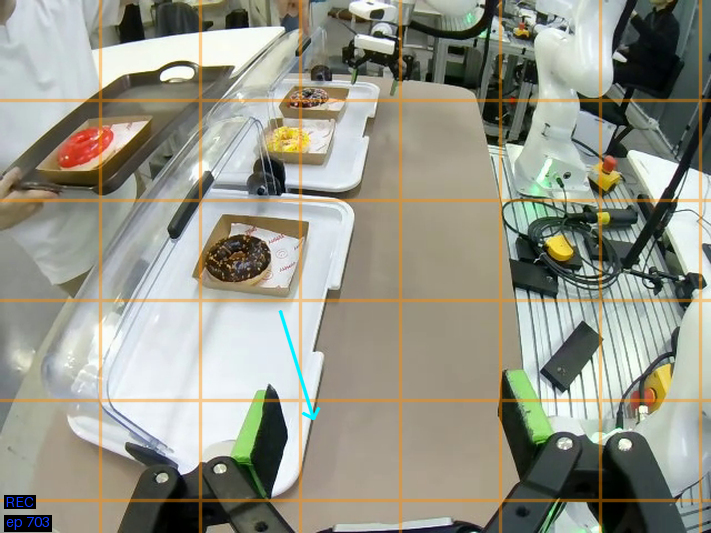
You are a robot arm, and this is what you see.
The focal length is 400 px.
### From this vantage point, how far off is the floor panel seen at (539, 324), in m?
0.700 m.

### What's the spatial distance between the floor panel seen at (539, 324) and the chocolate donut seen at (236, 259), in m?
0.549 m.

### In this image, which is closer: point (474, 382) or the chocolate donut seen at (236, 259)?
Point (474, 382).

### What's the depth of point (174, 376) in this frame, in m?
0.458 m.

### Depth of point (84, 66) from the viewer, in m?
0.551 m.

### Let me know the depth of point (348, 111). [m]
0.878 m.

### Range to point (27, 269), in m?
1.669 m.

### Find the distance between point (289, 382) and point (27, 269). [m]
2.090 m.

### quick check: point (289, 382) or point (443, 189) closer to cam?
Point (289, 382).

